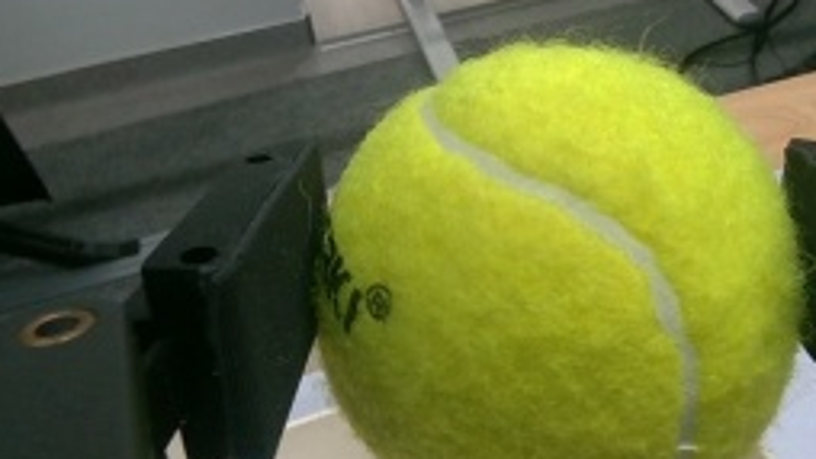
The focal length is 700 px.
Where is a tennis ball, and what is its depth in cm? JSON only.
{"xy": [557, 287], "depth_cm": 8.1}
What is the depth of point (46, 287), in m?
1.226
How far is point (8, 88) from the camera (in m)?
1.509
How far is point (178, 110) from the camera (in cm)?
155.4
